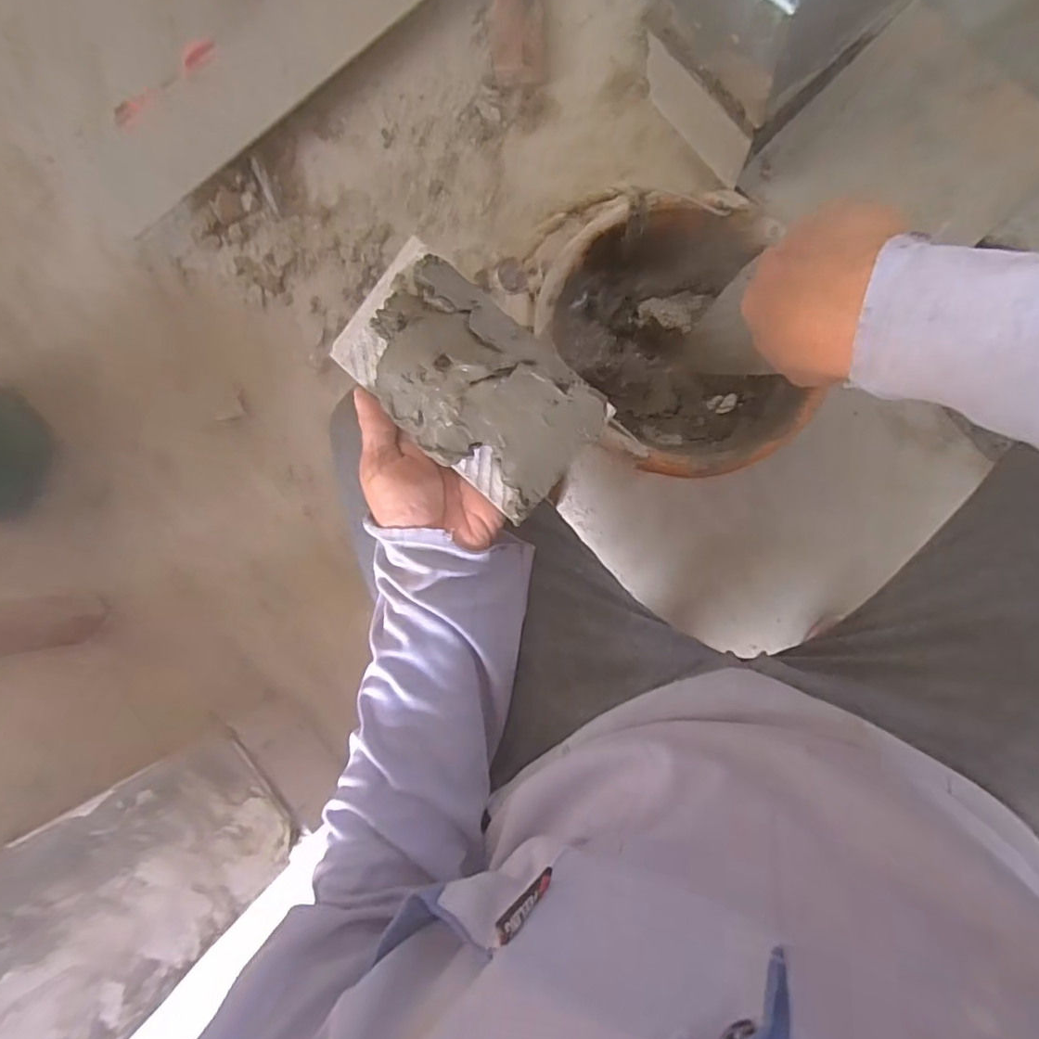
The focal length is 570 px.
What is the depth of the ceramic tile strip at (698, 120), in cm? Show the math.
Edges: (647, 33), (735, 188)
True span ≈ 19.8 cm
Apparent span = sqrt((735 - 647)^2 + (188 - 33)^2) = 178 px
Distance = focal length * true span / apparent span = 570 * 19.8 / 178 = 63.4 cm
